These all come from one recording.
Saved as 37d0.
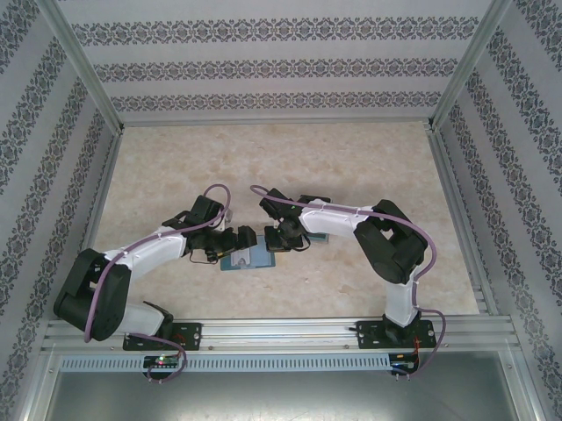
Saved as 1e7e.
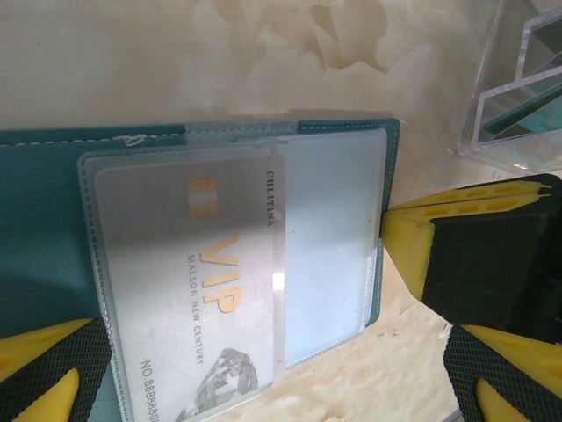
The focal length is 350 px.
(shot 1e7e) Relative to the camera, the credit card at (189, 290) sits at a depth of 0.111 m.
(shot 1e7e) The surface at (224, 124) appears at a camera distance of 0.111 m.
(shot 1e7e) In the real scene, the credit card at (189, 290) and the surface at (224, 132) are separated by 0.052 m, point to point.
